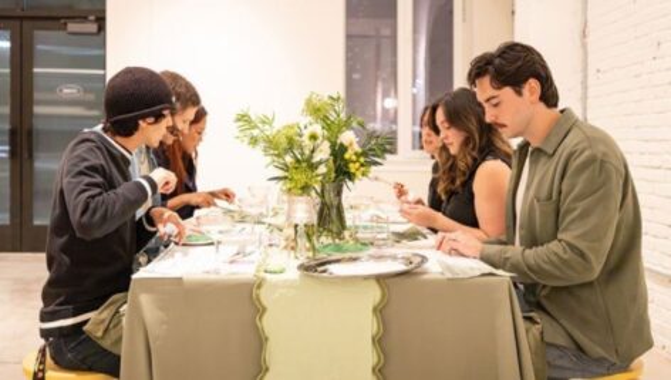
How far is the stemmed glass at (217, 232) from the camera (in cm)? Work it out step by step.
Edge pixels: (199, 214), (222, 244)
Actual size: about 14.4 cm
Size in pixels = sqrt((222 - 199)^2 + (244 - 214)^2) = 38 px
Focal length: about 680 px
Depth = focal length * actual size / size in pixels = 680 * 14.4 / 38 = 257.7 cm
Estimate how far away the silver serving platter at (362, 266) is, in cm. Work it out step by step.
Edge pixels: (299, 265), (423, 265)
Actual size: about 29.4 cm
Size in pixels = 423 - 299 = 124 px
Depth = focal length * actual size / size in pixels = 680 * 29.4 / 124 = 161.2 cm
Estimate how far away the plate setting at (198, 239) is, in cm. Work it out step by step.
Edge pixels: (182, 241), (214, 241)
Actual size: about 9.7 cm
Size in pixels = 214 - 182 = 32 px
Depth = focal length * actual size / size in pixels = 680 * 9.7 / 32 = 206.1 cm
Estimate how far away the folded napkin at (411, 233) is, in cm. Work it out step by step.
Edge pixels: (391, 235), (424, 231)
Actual size: about 10.9 cm
Size in pixels = sqrt((424 - 391)^2 + (235 - 231)^2) = 33 px
Depth = focal length * actual size / size in pixels = 680 * 10.9 / 33 = 224.6 cm
